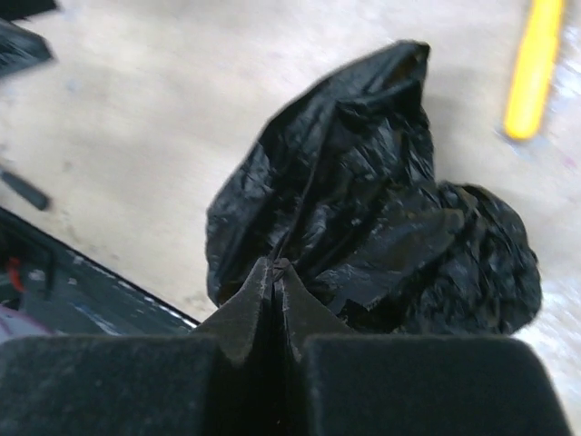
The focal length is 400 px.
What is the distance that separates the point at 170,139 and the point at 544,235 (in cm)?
30.8

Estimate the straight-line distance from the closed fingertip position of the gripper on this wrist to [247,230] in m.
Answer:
0.086

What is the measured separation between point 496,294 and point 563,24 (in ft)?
0.539

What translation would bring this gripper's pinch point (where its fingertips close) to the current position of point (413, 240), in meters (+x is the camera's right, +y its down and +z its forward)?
(0.065, -0.018, 0.040)

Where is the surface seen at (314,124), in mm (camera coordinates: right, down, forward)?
(14, -54, 229)

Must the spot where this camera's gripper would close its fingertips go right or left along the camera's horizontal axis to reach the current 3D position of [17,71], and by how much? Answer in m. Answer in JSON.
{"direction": "left", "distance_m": 0.131}

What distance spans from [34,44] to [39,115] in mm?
296

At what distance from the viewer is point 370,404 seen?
30mm

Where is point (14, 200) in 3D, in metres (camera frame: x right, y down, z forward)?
(-0.350, -0.023, 0.483)

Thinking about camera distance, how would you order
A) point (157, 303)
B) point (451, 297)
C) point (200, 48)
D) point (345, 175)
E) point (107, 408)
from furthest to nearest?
point (157, 303) → point (200, 48) → point (345, 175) → point (451, 297) → point (107, 408)

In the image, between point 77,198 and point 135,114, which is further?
point 77,198

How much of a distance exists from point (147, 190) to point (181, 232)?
0.185 ft

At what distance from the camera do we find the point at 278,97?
31.4 centimetres

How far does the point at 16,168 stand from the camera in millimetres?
471

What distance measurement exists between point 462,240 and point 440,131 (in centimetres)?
10.7

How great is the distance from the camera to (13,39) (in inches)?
7.25

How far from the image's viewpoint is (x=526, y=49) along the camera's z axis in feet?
0.759

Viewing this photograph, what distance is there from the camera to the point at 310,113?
0.761 ft

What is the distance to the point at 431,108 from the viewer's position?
27.0cm

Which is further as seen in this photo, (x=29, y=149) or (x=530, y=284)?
(x=29, y=149)

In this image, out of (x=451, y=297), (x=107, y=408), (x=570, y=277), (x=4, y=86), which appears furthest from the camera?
(x=4, y=86)

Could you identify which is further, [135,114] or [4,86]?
[4,86]

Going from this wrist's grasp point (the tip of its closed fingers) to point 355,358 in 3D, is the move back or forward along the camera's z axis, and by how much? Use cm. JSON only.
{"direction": "back", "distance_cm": 11.5}

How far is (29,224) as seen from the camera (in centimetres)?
48.1

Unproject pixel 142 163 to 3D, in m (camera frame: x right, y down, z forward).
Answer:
(-0.147, -0.053, 0.386)

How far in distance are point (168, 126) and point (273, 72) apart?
0.117m

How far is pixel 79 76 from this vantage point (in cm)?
40.1
